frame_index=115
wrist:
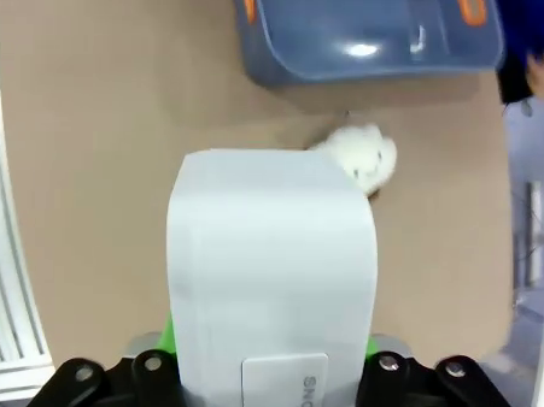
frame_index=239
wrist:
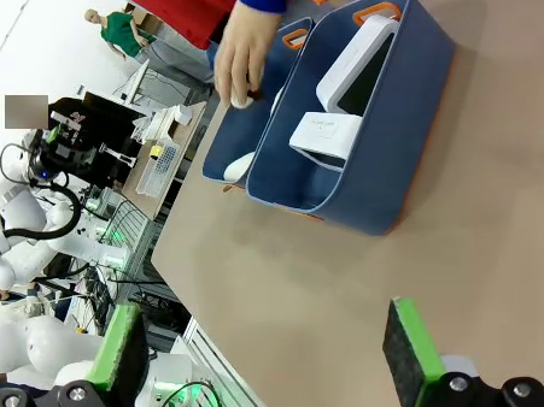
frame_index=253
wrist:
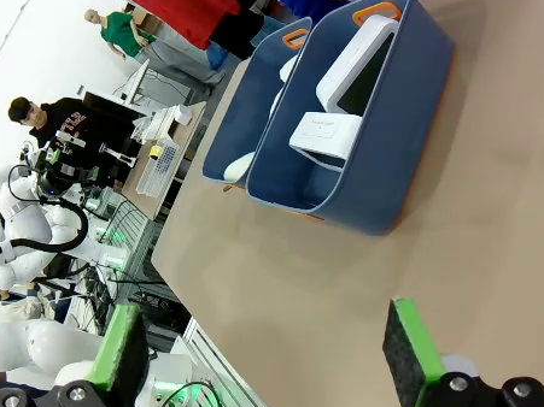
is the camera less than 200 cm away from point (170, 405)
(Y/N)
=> Y
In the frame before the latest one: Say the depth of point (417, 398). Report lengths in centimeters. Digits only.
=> 10.0
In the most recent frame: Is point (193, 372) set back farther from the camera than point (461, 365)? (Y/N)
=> Y
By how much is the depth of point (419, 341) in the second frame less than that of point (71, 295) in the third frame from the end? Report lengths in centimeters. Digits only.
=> 27.5
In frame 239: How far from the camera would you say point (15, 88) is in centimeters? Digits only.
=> 333.9
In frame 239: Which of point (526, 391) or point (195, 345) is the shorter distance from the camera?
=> point (526, 391)
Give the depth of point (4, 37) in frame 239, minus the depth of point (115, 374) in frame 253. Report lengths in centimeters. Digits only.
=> 315.9
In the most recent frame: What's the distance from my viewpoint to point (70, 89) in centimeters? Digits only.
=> 361.3
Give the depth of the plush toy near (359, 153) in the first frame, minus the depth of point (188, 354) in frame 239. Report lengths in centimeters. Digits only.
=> -56.0
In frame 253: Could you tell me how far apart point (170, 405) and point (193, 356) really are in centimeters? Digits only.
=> 12.2
